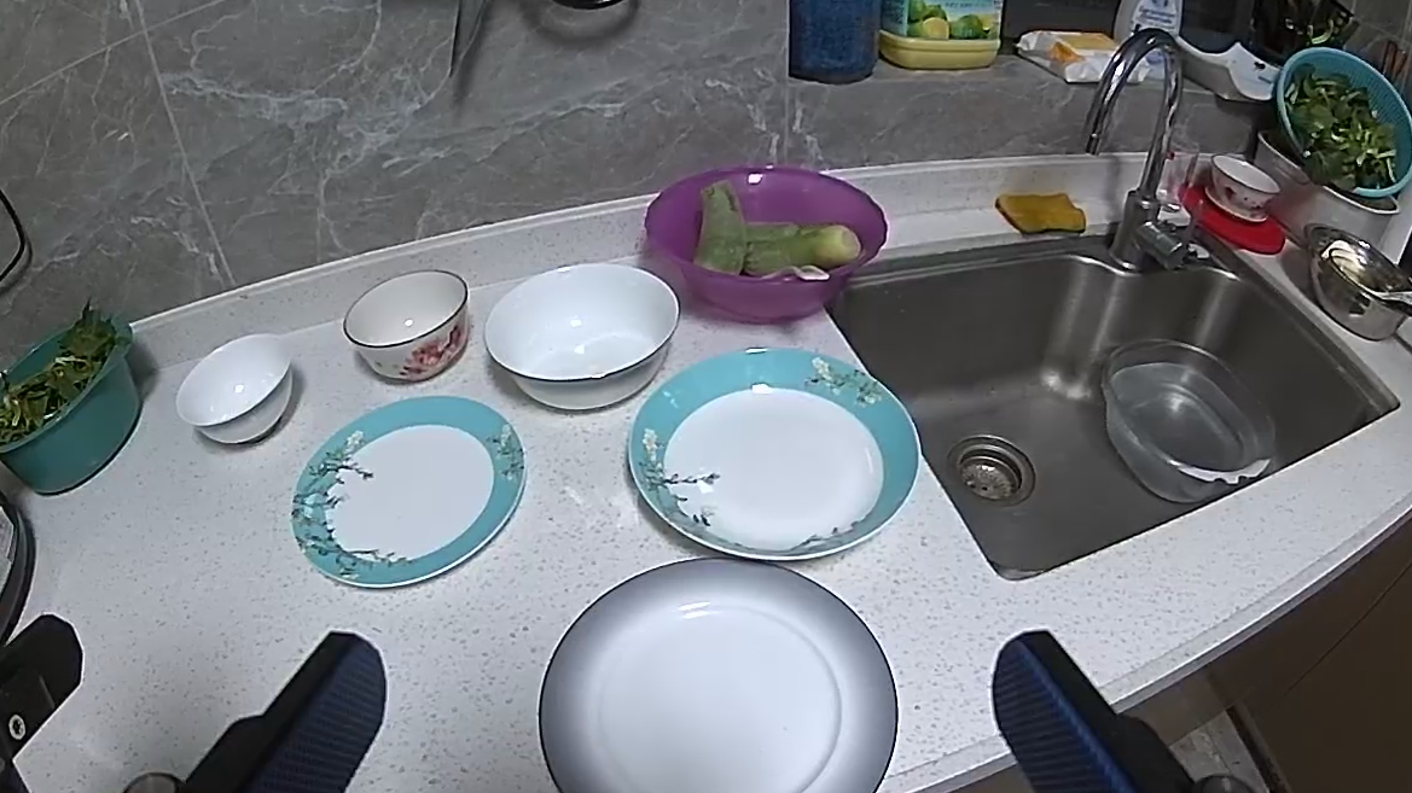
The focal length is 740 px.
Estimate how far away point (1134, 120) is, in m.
0.75
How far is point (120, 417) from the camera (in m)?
0.54
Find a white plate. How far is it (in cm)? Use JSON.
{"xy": [719, 715], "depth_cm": 39.2}
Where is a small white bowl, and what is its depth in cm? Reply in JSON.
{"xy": [236, 386], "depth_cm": 58.4}
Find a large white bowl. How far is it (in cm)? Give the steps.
Location: (581, 334)
Edges: (485, 340), (674, 333)
Size in pixels = sqrt((674 - 485)^2 + (340 - 333)^2) = 189 px
Real size: about 15.7 cm
Distance = focal length * real size / size in pixels = 740 * 15.7 / 189 = 61.5 cm
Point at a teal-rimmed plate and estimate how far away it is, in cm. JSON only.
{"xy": [773, 453], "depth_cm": 52.8}
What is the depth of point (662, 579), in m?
0.45
